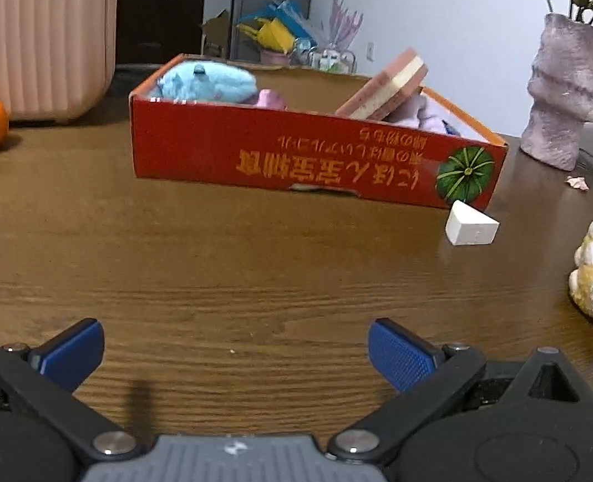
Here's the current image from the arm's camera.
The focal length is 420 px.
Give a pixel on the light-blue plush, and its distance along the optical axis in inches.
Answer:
(206, 78), 13.1 inches
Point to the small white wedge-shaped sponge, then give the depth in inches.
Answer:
(470, 227), 12.2 inches
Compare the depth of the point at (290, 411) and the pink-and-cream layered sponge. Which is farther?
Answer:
The more distant is the pink-and-cream layered sponge.
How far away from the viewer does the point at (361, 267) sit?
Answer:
Close to 10.8 inches.
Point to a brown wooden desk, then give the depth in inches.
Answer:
(184, 249), 10.2 inches
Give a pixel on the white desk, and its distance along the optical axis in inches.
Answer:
I can't spot any white desk.
